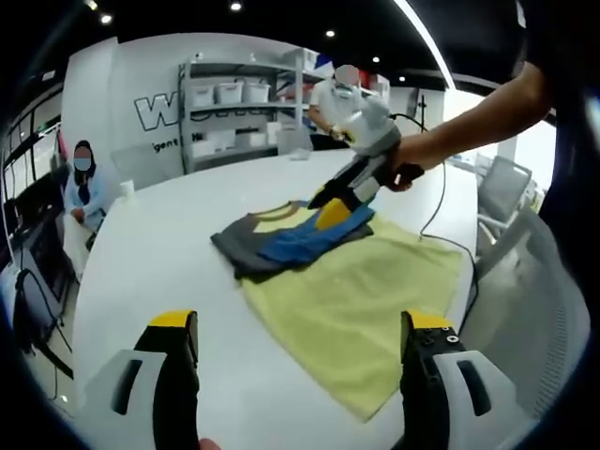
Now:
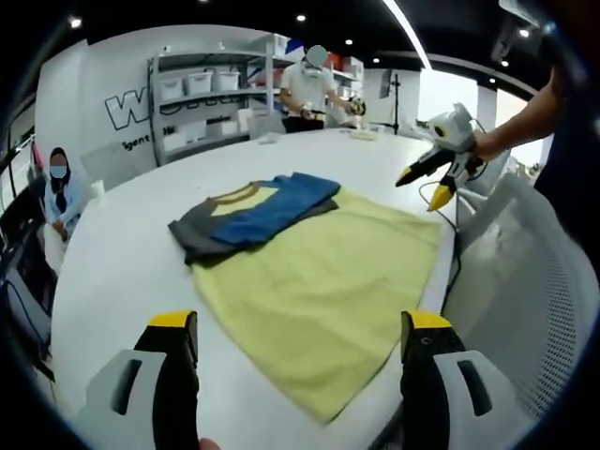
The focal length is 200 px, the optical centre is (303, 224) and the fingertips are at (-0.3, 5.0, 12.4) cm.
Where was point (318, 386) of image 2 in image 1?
[360, 389]
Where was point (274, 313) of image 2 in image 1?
[322, 327]
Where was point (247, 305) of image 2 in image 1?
[297, 319]
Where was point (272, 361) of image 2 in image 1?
[321, 368]
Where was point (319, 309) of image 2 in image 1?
[361, 325]
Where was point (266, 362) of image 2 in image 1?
[316, 368]
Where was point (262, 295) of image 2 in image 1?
[310, 311]
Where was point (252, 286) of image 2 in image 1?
[300, 302]
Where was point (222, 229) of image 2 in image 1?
[268, 246]
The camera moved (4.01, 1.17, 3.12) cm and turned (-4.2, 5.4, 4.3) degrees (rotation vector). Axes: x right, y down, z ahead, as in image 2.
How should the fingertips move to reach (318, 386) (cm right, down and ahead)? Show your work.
In image 1: (360, 389)
Lens distortion: too large to triangulate
Depth ≈ 12.4 cm
Right of the camera ≈ 1.2 cm
Down from the camera ≈ 13.4 cm
From the fingertips = (right, down, depth) − fingertips = (1.2, 13.4, 12.4) − (-0.3, 5.0, 12.4) = (1.5, 8.4, 0.0) cm
Would the fingertips close on that exact spot? no
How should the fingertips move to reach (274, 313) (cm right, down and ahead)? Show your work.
In image 1: (322, 327)
Lens distortion: too large to triangulate
Depth ≈ 18.9 cm
Right of the camera ≈ -3.0 cm
Down from the camera ≈ 9.1 cm
From the fingertips = (right, down, depth) − fingertips = (-3.0, 9.1, 18.9) − (-0.3, 5.0, 12.4) = (-2.7, 4.1, 6.5) cm
Would the fingertips close on that exact spot? no
